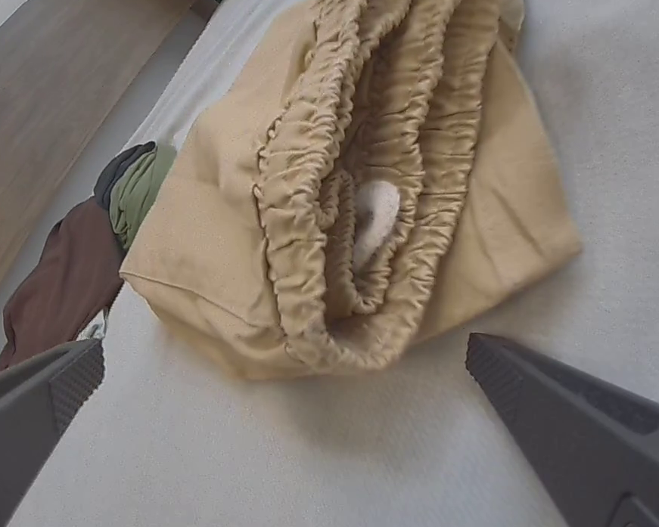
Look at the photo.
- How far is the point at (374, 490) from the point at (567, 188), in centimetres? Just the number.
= 9.3
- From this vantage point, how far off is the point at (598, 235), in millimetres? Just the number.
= 86
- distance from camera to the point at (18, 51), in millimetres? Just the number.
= 704
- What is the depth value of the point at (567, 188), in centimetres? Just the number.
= 9.6
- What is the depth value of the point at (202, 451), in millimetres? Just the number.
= 163
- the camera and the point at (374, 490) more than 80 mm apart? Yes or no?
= Yes
